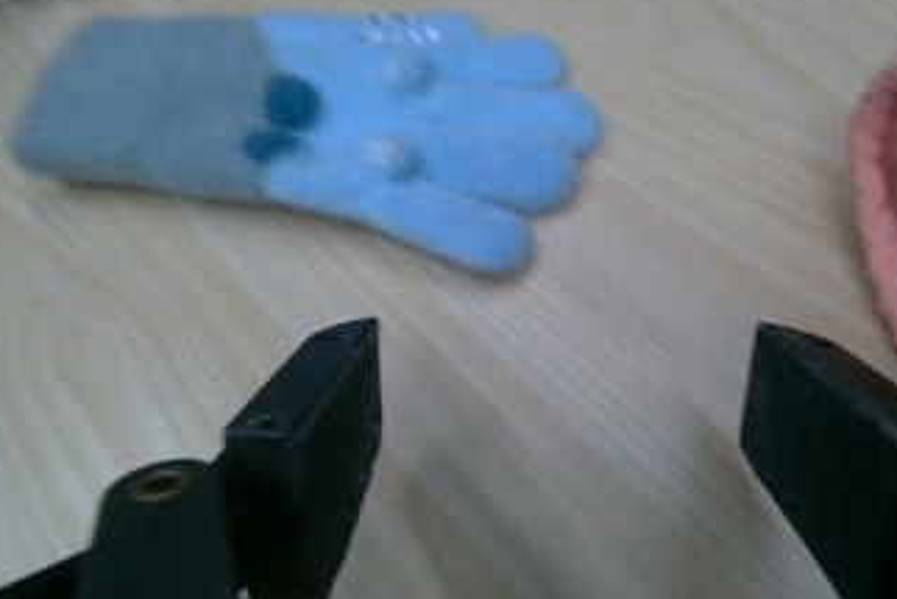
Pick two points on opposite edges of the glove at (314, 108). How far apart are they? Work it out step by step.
Physical span ≈ 13.0 cm
Edge pixels: (62, 52), (574, 166)
Apparent span = sqrt((574 - 62)^2 + (166 - 52)^2) = 525 px
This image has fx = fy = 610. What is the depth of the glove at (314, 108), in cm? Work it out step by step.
Depth = focal length * physical span / apparent span = 610 * 13.0 / 525 = 15.1 cm
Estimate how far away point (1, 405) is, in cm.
12.5
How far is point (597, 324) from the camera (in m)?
0.13
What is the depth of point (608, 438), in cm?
11.5
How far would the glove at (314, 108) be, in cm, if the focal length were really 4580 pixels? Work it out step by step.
Depth = focal length * physical span / apparent span = 4580 * 13.0 / 525 = 113.4 cm
